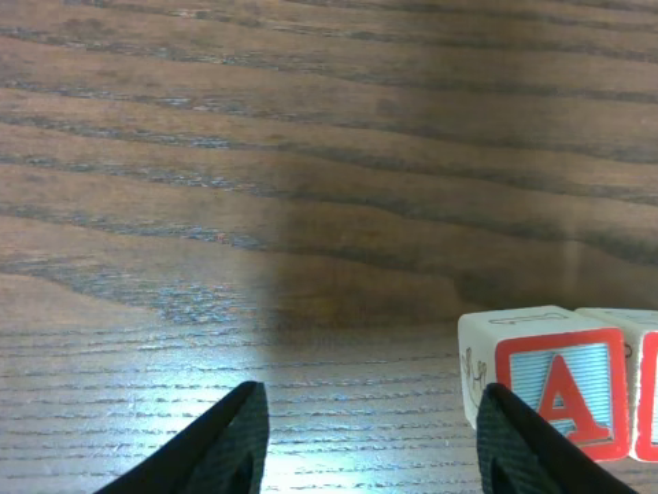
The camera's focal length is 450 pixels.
the block seen at column 544, row 350 left or right of hand ... Right
